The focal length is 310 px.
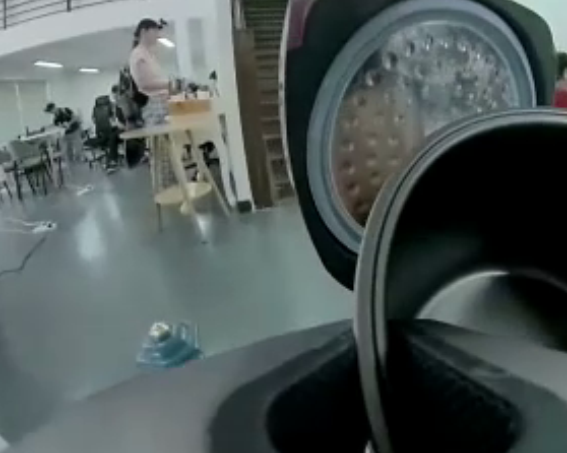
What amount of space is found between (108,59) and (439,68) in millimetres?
5913

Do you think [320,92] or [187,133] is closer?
[320,92]

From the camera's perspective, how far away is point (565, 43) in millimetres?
1513

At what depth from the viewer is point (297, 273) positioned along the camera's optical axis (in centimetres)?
163.8

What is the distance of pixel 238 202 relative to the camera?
7.742ft

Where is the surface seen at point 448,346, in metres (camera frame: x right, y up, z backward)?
(0.045, -0.037, -0.079)

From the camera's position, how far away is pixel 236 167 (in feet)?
7.434

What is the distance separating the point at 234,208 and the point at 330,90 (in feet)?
7.554

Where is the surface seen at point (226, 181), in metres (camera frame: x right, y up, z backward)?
(-0.452, 0.343, -2.470)

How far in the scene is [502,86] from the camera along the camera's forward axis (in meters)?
0.199

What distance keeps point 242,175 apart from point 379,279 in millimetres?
2247

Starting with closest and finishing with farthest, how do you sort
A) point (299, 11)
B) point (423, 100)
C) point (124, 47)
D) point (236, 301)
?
point (299, 11) < point (423, 100) < point (236, 301) < point (124, 47)

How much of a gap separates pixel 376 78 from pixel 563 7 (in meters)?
2.977

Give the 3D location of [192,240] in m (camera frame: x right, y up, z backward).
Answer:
(-0.612, -0.101, -2.145)

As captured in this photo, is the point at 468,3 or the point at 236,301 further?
the point at 236,301

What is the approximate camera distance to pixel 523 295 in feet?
0.457

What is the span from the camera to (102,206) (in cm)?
299.6

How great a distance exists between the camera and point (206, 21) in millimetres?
4348

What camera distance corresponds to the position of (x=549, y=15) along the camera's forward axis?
5.063 ft

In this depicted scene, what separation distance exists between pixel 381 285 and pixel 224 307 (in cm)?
147.9

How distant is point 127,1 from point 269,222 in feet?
15.409

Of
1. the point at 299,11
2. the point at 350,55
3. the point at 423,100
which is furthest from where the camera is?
the point at 423,100

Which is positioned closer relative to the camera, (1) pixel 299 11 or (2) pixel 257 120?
(1) pixel 299 11
